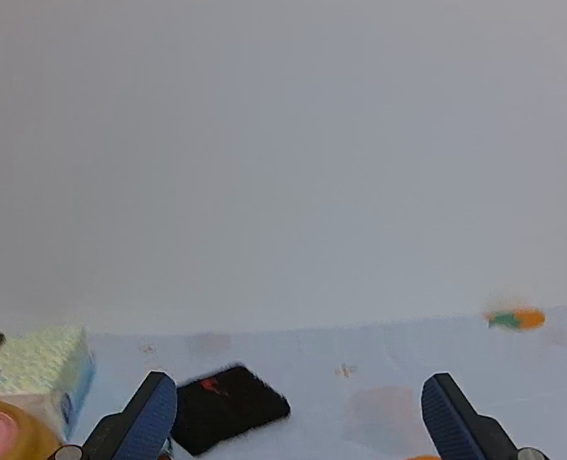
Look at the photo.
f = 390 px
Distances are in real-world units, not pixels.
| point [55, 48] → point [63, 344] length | 32.6 centimetres |
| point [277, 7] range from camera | 35.4 centimetres |
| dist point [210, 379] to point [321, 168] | 23.2 centimetres |
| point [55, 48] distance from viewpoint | 35.2 centimetres |
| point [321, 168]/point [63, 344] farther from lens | Point [321, 168] |
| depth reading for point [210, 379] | 28.9 centimetres |
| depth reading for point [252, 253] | 40.8 centimetres |
